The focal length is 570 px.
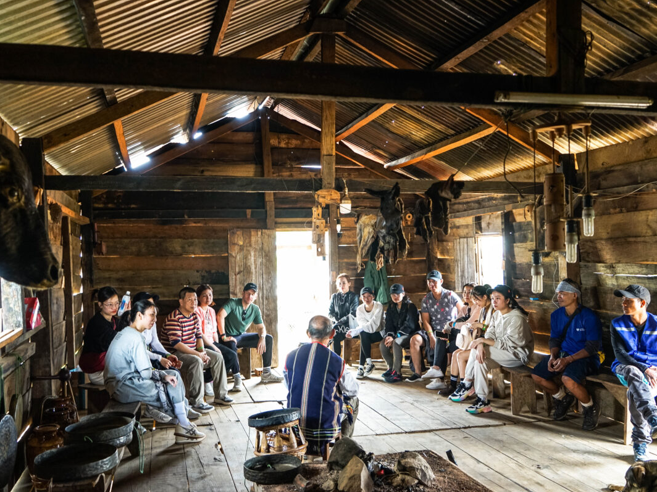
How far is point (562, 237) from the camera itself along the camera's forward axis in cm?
375

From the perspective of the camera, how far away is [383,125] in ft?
27.2

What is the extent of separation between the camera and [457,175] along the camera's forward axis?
9148 mm

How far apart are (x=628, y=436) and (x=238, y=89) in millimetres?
4819

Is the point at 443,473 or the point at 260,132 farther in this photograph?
the point at 260,132

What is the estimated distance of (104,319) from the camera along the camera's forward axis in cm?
608

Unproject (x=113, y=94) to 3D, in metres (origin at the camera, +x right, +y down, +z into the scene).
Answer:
(-1.88, -1.32, 4.92)

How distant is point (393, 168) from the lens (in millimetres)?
9939

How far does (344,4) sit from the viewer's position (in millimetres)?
5780

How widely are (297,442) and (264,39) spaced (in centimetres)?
413

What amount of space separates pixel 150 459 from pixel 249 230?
16.1ft

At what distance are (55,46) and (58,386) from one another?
4586 millimetres

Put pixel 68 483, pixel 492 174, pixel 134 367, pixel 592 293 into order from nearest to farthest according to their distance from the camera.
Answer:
pixel 68 483 → pixel 134 367 → pixel 592 293 → pixel 492 174

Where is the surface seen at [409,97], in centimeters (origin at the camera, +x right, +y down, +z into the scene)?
(47, -86, 329)

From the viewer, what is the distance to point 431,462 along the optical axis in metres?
3.50

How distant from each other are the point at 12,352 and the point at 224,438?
6.92 feet

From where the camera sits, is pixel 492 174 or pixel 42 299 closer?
pixel 42 299

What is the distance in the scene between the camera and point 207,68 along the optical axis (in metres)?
2.98

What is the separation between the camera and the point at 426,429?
19.0 ft

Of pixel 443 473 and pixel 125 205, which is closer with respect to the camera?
pixel 443 473

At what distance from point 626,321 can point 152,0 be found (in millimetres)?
4856

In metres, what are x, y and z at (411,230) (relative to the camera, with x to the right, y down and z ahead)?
(1.53, -0.28, 10.44)

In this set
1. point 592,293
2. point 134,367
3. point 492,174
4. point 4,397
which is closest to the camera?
point 4,397
